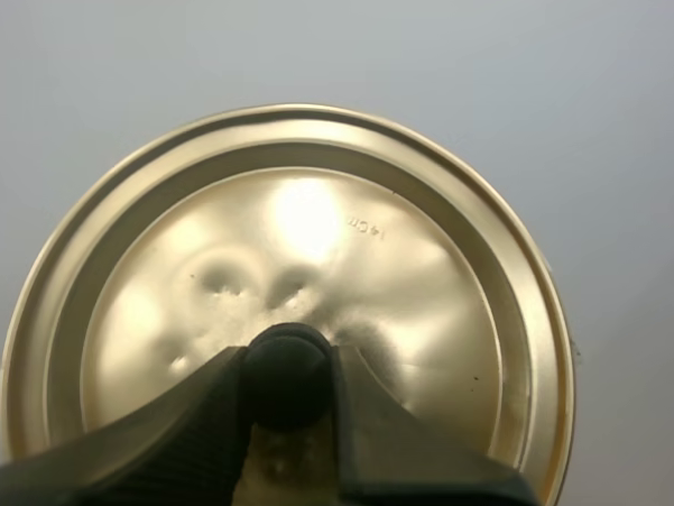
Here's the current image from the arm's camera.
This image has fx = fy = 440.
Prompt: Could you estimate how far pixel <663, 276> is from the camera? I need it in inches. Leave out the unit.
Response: 17.0

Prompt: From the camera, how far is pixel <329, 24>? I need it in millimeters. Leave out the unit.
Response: 364

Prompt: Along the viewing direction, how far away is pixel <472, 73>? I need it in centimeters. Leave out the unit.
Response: 37.8

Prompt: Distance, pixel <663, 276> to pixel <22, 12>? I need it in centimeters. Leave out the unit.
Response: 61.4

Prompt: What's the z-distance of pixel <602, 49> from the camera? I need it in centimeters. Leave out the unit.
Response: 39.3

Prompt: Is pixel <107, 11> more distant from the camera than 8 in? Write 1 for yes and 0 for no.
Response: 1

